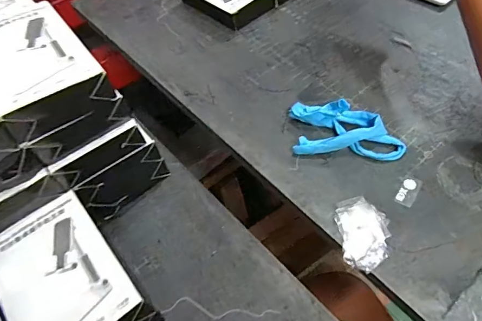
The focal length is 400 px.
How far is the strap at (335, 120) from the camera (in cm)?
38.9
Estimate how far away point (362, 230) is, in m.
0.329
